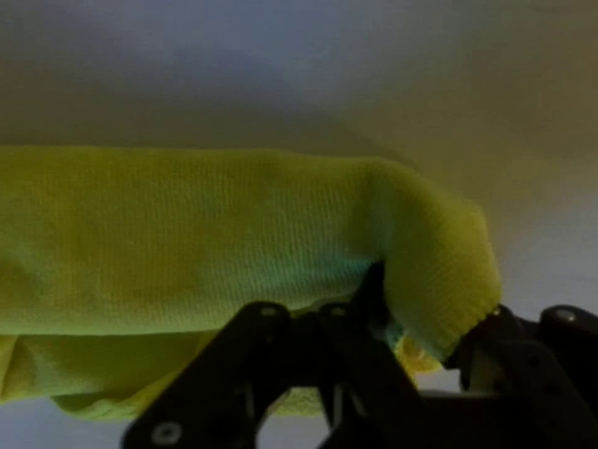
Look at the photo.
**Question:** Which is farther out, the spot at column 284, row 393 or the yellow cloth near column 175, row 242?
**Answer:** The farther one is the yellow cloth near column 175, row 242.

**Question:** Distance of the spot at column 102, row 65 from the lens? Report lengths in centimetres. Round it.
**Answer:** That's 15 centimetres.

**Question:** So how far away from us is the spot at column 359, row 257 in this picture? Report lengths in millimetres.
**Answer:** It's about 144 millimetres away.

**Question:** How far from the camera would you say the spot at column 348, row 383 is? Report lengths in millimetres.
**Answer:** Close to 95 millimetres.

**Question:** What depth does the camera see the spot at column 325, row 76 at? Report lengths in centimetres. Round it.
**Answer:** Depth: 15 centimetres.

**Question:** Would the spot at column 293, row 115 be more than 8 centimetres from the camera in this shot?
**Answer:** yes

